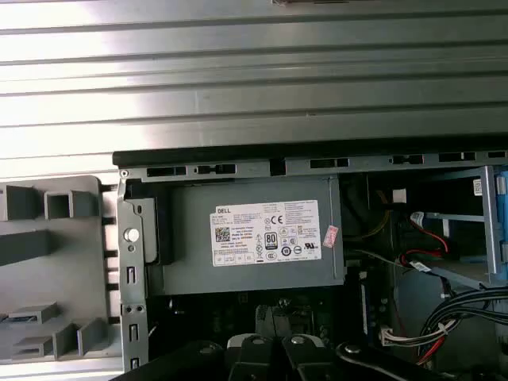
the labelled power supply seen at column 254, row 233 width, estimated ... 0.078 metres
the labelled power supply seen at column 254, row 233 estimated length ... 0.117 metres
